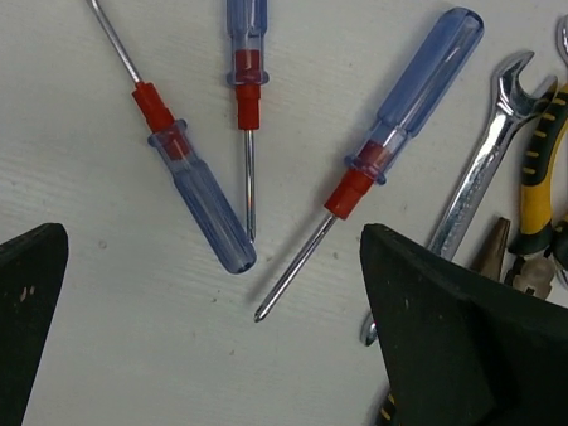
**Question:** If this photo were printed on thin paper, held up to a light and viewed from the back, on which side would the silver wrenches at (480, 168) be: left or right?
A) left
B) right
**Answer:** A)

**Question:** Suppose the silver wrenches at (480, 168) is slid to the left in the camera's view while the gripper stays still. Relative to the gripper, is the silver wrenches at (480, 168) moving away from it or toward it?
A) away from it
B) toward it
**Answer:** B)

